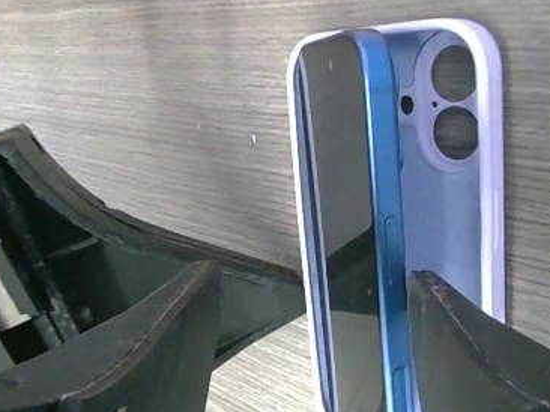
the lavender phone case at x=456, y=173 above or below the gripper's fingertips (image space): Above.
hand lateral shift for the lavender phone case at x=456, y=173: 4.3 centimetres right.
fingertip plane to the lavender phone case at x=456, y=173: 4.2 centimetres.
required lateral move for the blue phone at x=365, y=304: Right.
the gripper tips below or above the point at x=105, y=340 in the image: Above.
